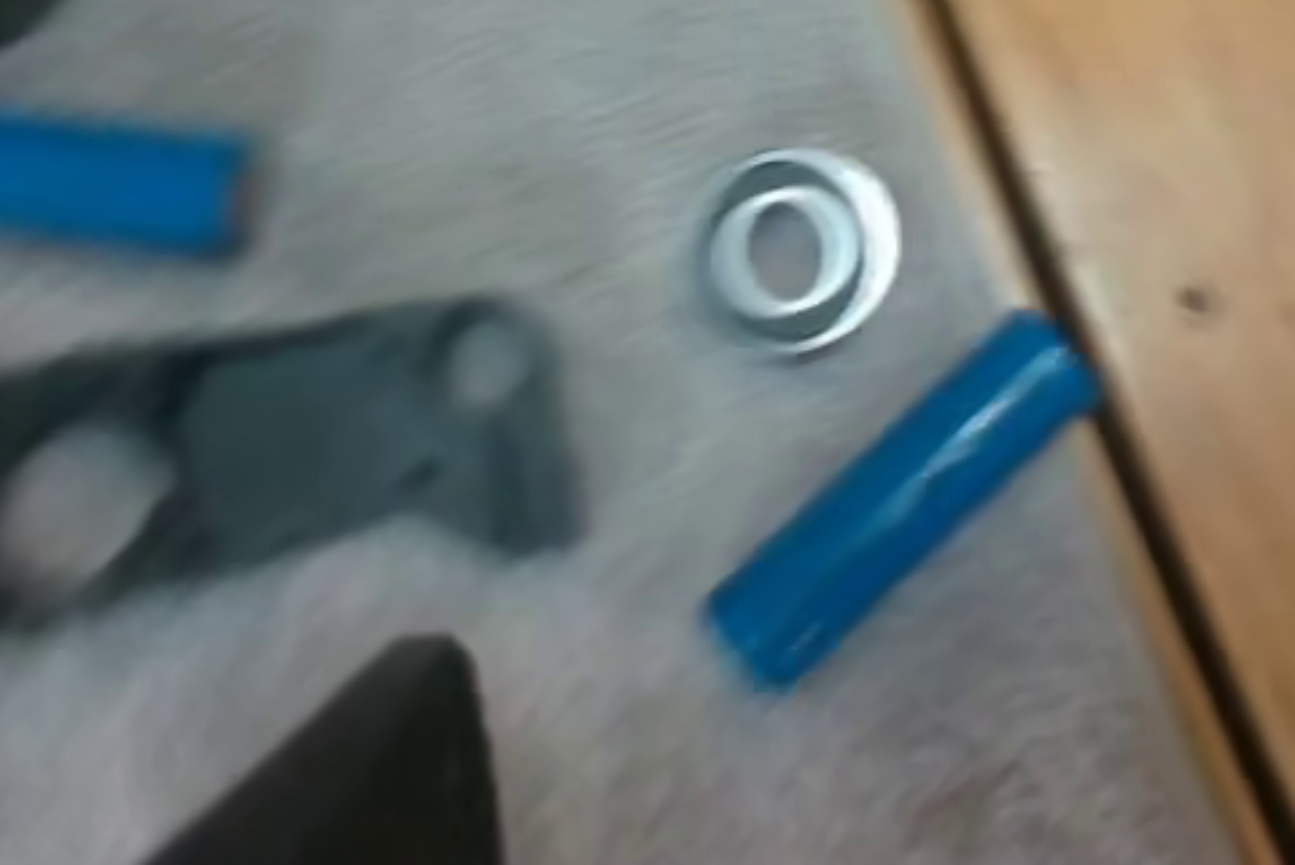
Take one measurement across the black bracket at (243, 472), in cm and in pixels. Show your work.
Actual size ≈ 3.3 cm
Endpoints: (222, 337), (258, 563)
Apparent size = √((258 − 222)² + (563 − 337)²) = 229 px
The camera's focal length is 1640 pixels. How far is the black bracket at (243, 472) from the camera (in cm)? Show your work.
Depth = focal length × actual size ÷ apparent size = 1640 × 3.3 ÷ 229 = 23.6 cm
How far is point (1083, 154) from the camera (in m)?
0.247
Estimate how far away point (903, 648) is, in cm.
23.6
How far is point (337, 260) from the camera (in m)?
0.247
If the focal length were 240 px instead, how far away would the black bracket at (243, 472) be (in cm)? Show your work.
Depth = focal length × actual size ÷ apparent size = 240 × 3.3 ÷ 229 = 3.5 cm
